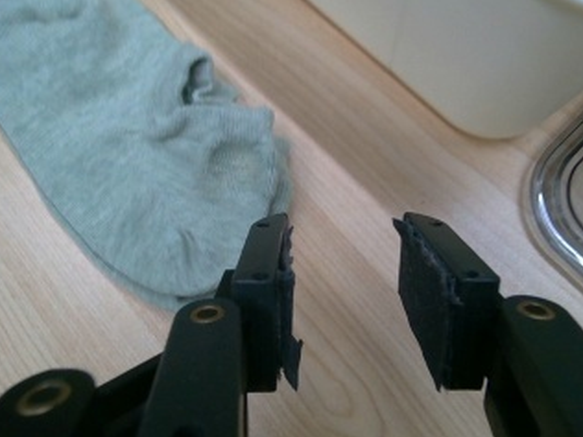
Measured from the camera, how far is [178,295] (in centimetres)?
14.5

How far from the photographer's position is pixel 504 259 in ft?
0.47

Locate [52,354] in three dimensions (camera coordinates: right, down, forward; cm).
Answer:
(-8.5, 4.9, 14.7)

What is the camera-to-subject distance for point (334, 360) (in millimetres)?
140

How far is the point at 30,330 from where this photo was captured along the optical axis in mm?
150

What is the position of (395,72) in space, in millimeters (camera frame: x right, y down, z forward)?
(42, -58, 158)

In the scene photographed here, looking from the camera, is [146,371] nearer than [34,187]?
Yes

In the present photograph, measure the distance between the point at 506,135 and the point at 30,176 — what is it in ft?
0.61

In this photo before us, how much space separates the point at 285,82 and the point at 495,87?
83 millimetres

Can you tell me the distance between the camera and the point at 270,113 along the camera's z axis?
0.16 metres

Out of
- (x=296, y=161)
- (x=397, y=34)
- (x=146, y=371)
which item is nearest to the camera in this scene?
(x=146, y=371)

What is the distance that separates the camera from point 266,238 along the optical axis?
0.283 ft

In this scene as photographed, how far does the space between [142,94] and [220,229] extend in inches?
2.58

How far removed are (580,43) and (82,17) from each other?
185mm

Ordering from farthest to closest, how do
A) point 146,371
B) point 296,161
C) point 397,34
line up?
point 296,161, point 397,34, point 146,371

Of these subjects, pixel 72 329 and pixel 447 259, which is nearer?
pixel 447 259

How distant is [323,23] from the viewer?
0.570 feet

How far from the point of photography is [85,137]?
162mm

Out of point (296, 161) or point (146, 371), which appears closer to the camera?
point (146, 371)

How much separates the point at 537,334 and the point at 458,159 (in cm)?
10.9

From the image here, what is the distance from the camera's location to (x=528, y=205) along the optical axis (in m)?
0.15

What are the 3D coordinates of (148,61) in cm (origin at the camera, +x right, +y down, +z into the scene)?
(-6.0, -6.6, 17.1)

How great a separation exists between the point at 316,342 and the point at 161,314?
2.24 inches
